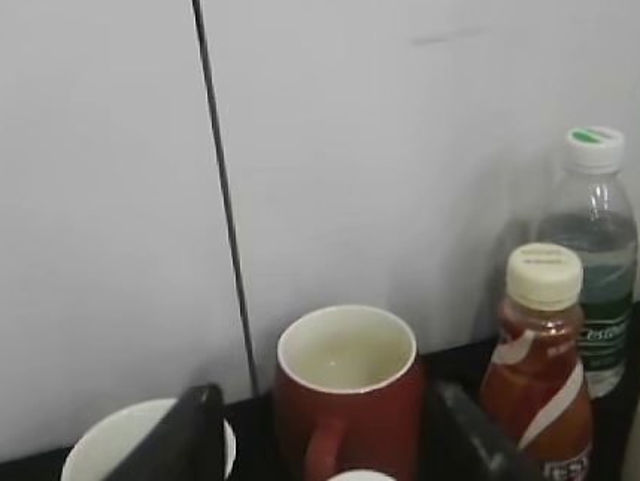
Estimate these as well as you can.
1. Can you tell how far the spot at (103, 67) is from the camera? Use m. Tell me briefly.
About 0.384 m.
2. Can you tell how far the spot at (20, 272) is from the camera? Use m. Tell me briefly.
About 0.417 m.
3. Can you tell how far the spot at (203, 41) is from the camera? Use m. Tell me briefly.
About 0.388 m.
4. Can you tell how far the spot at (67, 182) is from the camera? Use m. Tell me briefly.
About 0.406 m.
